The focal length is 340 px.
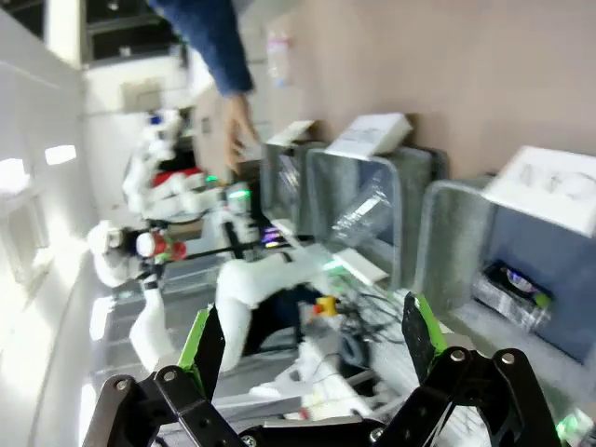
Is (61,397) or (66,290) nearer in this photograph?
(61,397)

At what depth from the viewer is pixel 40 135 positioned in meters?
3.00

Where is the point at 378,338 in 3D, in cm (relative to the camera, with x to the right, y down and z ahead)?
(25.4, 34.2, 101.2)

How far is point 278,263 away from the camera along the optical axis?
103.0 centimetres

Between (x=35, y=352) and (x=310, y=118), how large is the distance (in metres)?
2.82

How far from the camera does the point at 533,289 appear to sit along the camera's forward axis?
350 mm

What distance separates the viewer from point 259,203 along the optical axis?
2139 mm

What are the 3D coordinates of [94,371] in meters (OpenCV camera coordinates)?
(-2.286, 1.588, 3.098)

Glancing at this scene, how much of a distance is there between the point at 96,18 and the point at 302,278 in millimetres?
5779

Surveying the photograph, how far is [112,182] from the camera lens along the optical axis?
17.749 feet

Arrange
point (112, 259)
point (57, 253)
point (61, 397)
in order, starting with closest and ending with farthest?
point (112, 259) → point (61, 397) → point (57, 253)

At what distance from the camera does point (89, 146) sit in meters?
5.08

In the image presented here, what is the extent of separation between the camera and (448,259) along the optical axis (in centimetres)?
45.7

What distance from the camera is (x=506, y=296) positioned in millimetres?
366

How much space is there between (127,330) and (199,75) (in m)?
3.43

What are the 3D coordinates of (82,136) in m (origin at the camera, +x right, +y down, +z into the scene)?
(-3.719, -1.610, 4.875)

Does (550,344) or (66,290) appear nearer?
(550,344)

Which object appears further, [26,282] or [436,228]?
[26,282]

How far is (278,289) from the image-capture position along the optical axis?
103.6cm

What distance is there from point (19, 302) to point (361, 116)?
2.88 m

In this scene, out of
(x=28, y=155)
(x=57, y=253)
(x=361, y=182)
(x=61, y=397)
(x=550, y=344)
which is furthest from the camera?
(x=57, y=253)

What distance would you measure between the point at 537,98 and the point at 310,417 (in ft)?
4.62

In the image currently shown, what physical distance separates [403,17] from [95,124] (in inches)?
239.27
